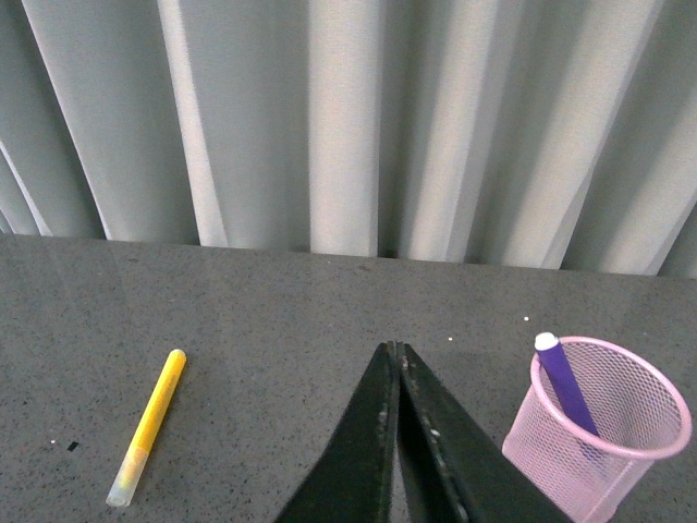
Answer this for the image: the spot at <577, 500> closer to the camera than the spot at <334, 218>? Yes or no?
Yes

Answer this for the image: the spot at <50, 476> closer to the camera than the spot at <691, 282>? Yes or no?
Yes

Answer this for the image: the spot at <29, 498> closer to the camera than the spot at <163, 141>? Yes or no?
Yes

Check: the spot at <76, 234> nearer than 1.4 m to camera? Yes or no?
Yes

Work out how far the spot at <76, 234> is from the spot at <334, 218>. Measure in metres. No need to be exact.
0.36 m

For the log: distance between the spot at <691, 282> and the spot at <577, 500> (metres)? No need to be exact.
0.42 m

